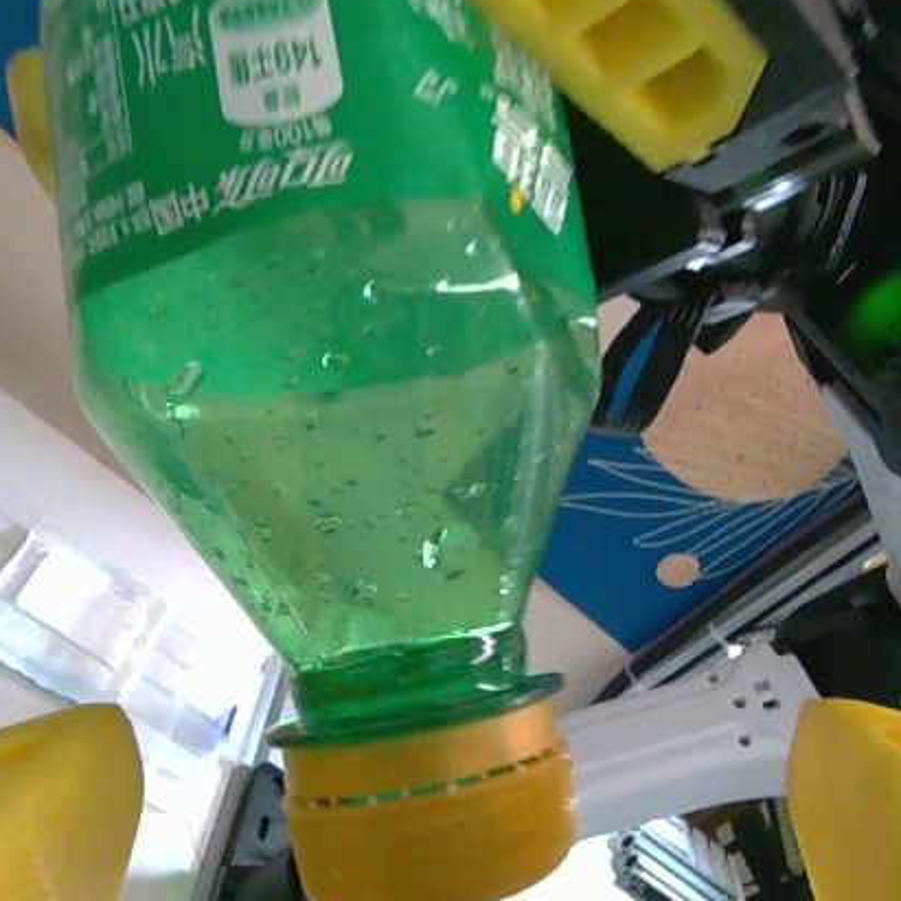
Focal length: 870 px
Q1. Tell me the gap between the fingertips and the cap at (430,805). Answer in cm.
A1. 1.6 cm

